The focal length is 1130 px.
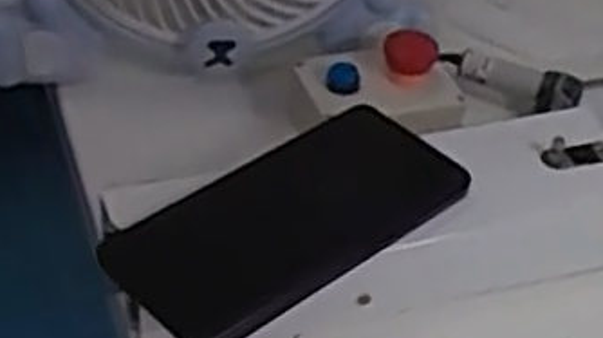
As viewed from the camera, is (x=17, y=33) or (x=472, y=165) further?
(x=17, y=33)

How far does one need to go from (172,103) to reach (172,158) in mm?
40

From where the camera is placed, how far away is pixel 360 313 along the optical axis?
512 mm

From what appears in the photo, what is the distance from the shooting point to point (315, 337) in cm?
50.6

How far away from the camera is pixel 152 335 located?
0.48m

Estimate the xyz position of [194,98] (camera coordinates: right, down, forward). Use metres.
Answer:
(-0.062, -0.040, 0.654)

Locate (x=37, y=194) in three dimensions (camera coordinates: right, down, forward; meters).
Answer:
(-0.355, 0.034, 1.513)

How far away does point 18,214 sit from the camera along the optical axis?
5.006ft

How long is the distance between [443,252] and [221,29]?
0.611 feet

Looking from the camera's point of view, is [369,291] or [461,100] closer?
[369,291]

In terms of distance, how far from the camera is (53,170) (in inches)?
59.01

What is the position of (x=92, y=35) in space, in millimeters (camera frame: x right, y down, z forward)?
(-112, -71, 608)

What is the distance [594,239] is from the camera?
0.55 meters

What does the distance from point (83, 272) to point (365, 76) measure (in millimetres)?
1010

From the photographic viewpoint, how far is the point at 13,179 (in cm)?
151.6

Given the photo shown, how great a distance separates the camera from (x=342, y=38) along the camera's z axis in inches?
25.43

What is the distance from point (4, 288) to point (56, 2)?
103.5 centimetres

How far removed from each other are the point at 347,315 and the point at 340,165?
7.1 centimetres

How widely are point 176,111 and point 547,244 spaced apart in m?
0.23

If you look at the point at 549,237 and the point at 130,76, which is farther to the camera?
the point at 130,76

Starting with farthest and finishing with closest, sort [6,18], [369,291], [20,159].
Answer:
[20,159], [6,18], [369,291]

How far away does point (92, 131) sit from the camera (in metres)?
0.67

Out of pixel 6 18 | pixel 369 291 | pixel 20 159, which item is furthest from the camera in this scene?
pixel 20 159
